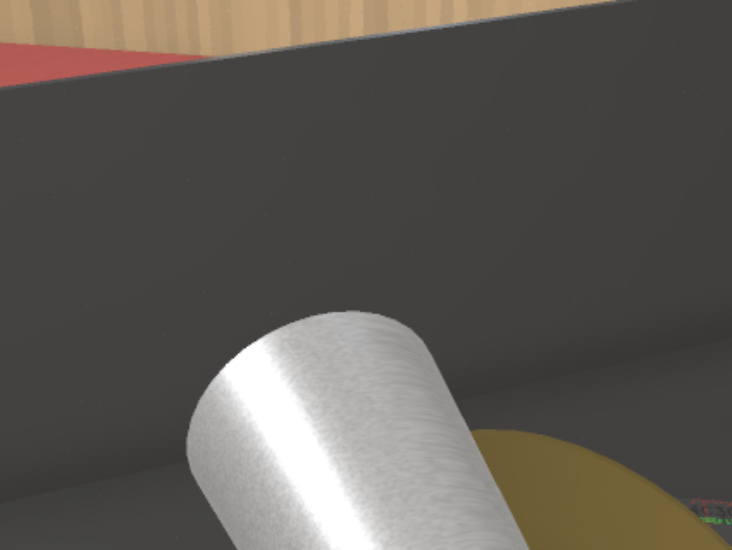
Prompt: How much more distant from the viewpoint is the spot at pixel (724, 388) than the spot at pixel (241, 359)?
[A] 9.5 cm
[B] 18.0 cm
[C] 34.1 cm
[D] 64.6 cm
Response: [C] 34.1 cm

Prompt: What's the depth to the cup at (376, 519)?
[A] 77.1 cm
[B] 17.4 cm
[C] 47.0 cm
[D] 28.6 cm
Response: [D] 28.6 cm

Prompt: How far away from the viewer does the spot at pixel (245, 464) sit?
[A] 31.5 cm
[B] 17.2 cm
Response: [A] 31.5 cm

Prompt: Compute the depth of the spot at pixel (26, 312) in camera coordinates.
[A] 87.5 cm
[B] 53.3 cm
[C] 143.5 cm
Response: [B] 53.3 cm

Prompt: What's the distance from my viewpoint to the spot at pixel (37, 375)?
[A] 26.9 cm
[B] 55.0 cm
Response: [B] 55.0 cm

